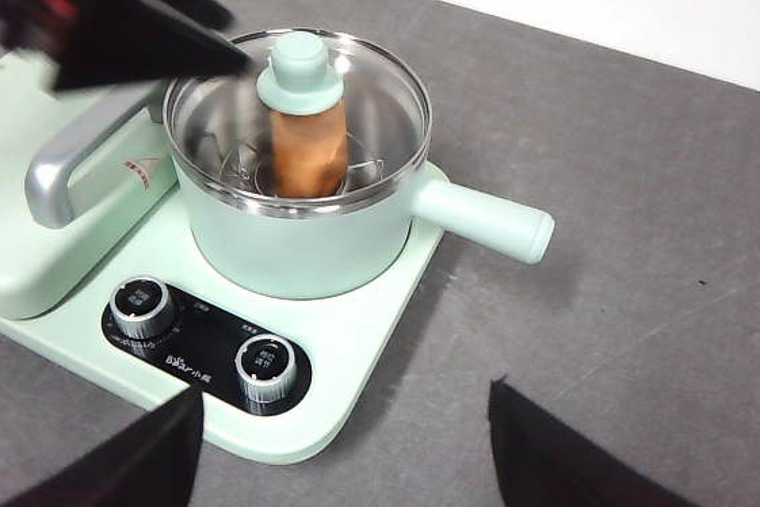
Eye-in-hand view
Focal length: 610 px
Which half of the photo would a careless crop have to discard to lose the lid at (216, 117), left or right?
(A) left (B) right
-> A
Should the gripper head right in the camera's view if it wants to get sideways closer to the lid?
(A) yes (B) no
-> B
